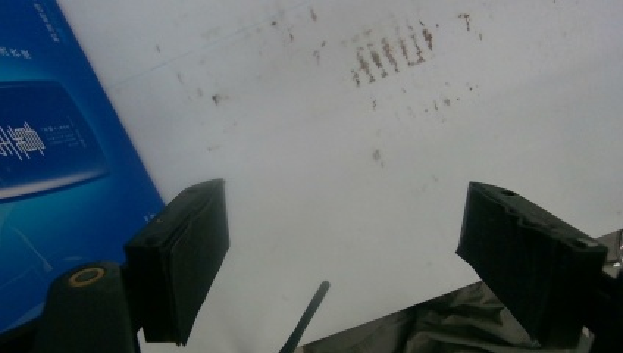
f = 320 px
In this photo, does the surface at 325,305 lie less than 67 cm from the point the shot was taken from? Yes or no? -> yes
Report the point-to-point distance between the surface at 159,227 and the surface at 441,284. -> 31.3 cm
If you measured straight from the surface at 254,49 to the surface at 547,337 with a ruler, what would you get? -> 24.8 cm
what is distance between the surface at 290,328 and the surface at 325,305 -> 4.4 cm
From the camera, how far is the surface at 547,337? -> 6.8 cm
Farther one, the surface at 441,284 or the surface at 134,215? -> the surface at 441,284
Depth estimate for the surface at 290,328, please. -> 32.1 cm
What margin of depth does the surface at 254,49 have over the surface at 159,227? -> 18.1 cm
